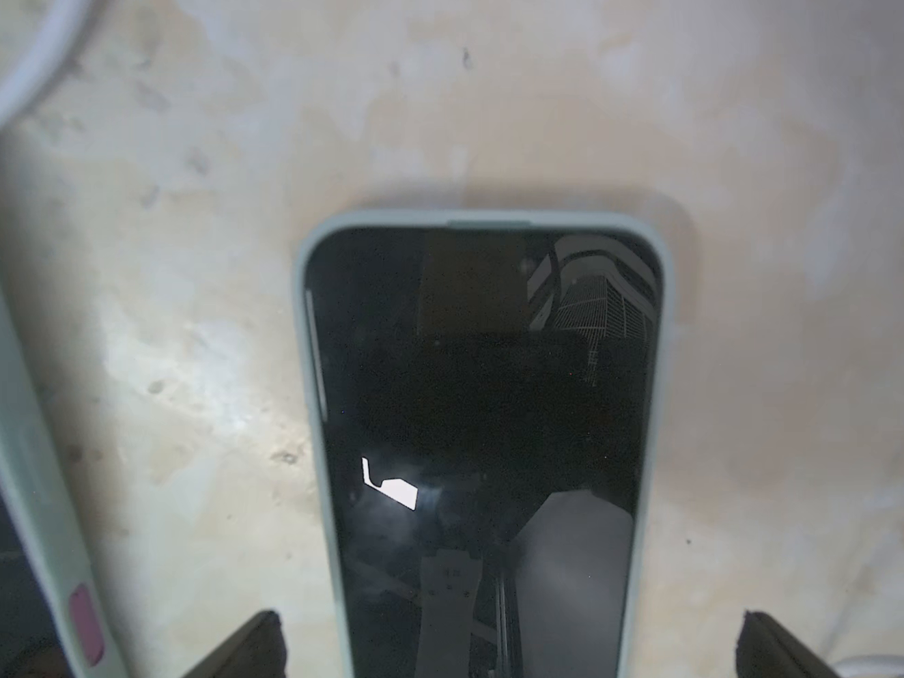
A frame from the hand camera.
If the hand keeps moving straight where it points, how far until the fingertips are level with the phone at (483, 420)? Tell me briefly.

2.4 centimetres along the approach axis.

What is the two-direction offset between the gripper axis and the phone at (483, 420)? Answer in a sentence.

Move the gripper 0.8 centimetres to the left and 2.9 centimetres up.

